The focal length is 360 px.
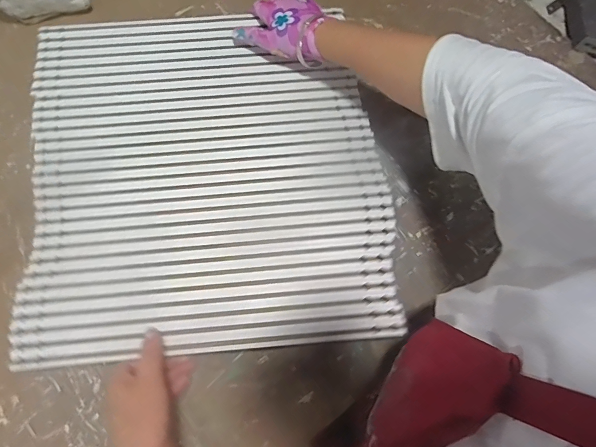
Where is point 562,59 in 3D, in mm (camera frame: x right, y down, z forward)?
(409, -254, 530)

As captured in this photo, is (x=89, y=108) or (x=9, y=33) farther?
(x=9, y=33)

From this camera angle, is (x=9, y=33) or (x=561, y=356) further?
(x=9, y=33)

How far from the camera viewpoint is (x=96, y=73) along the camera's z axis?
0.480 metres

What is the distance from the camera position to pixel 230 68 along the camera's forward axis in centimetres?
48.5

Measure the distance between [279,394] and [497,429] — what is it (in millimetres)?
270

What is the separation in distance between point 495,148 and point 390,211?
180 mm

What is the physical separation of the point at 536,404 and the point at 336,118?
36.6 centimetres

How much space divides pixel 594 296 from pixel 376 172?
0.961ft

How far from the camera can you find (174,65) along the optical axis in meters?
0.491

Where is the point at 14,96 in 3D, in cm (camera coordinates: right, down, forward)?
(-41.9, -19.0, 51.3)

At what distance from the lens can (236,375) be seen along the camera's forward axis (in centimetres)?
43.6

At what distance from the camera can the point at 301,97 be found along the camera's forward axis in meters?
0.477

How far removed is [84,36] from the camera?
482 millimetres

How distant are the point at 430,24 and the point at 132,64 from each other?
46.0 centimetres

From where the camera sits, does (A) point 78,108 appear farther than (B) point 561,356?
Yes

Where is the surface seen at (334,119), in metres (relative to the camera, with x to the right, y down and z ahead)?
(0.048, -0.140, 0.463)

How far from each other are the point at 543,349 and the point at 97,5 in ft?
2.324

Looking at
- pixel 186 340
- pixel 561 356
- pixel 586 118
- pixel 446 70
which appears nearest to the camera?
pixel 561 356

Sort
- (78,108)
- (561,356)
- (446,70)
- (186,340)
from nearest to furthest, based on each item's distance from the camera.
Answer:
(561,356) → (446,70) → (186,340) → (78,108)

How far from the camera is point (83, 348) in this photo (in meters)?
0.402

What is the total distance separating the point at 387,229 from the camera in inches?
16.91

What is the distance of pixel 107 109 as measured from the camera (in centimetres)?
46.9
